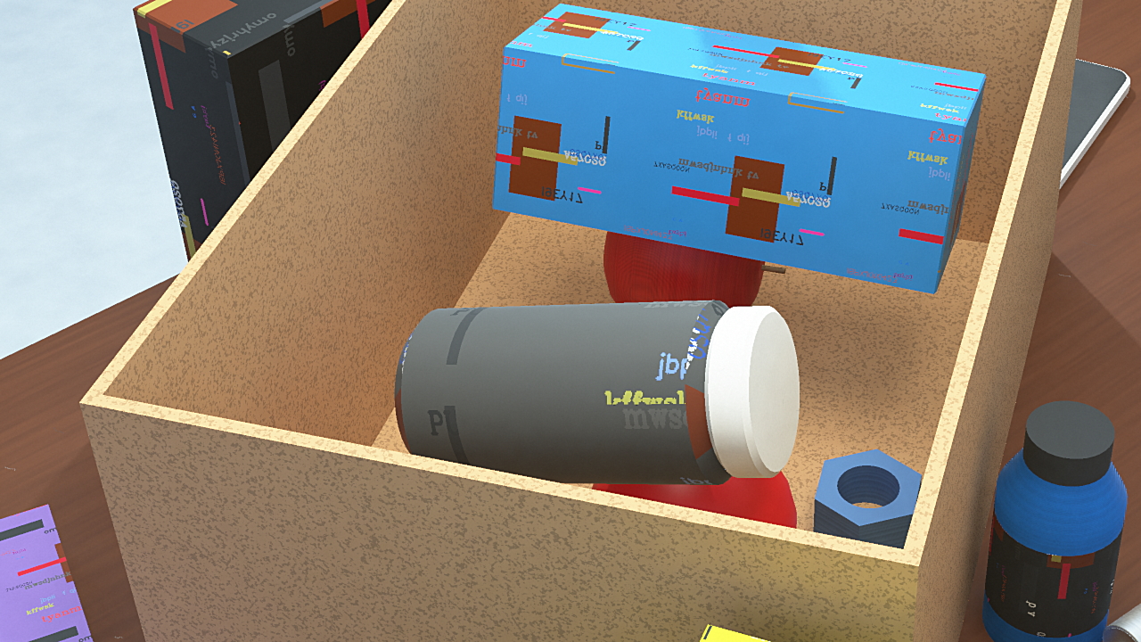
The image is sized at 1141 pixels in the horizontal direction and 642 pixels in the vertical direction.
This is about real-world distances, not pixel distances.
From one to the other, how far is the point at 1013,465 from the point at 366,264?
0.882 ft

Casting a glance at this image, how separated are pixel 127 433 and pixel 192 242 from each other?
279 mm

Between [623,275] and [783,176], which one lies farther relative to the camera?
[623,275]

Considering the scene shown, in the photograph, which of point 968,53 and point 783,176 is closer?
point 783,176

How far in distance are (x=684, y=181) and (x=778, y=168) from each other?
38 millimetres

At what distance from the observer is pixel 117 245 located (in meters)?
2.013

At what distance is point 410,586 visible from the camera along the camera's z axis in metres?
0.613

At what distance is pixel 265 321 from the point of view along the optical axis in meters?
0.716

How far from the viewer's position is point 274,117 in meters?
0.808

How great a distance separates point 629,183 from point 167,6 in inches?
8.09

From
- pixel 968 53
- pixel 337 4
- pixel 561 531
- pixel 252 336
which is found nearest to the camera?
pixel 561 531

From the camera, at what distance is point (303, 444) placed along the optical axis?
59.0 cm

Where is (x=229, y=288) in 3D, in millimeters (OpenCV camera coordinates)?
(-118, -11, 684)

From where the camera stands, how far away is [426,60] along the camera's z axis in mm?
825

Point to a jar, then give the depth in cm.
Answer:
(603, 391), 64.9 cm

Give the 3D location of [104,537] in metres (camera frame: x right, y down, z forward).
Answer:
(-0.190, 0.088, 0.806)

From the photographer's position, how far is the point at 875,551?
1.781ft

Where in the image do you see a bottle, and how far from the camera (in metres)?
(1055, 530), 0.686 metres

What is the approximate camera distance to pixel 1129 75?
1.034 metres
